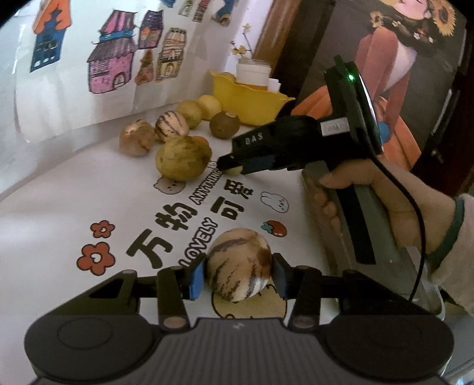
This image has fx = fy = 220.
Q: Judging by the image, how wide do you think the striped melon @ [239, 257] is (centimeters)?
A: around 4.0 cm
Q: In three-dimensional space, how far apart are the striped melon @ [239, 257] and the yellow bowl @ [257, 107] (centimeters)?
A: around 41.6 cm
